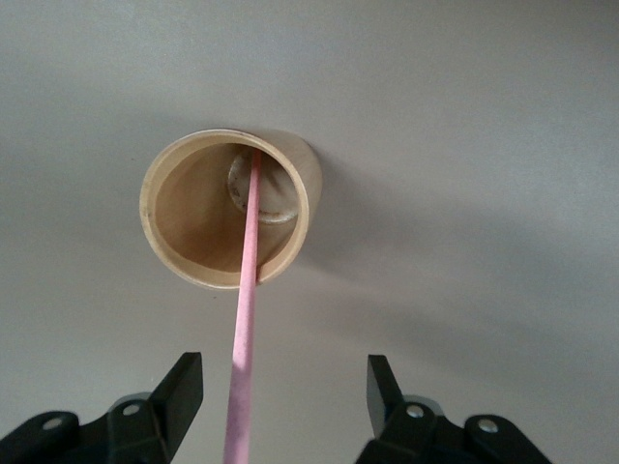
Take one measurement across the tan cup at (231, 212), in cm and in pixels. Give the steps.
Actual size ≈ 8.1 cm
Edges: (231, 130), (231, 287)
Size in the image = 287 - 130 = 157 px
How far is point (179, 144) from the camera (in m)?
0.174
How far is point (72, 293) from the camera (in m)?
0.349
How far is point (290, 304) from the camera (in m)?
0.334
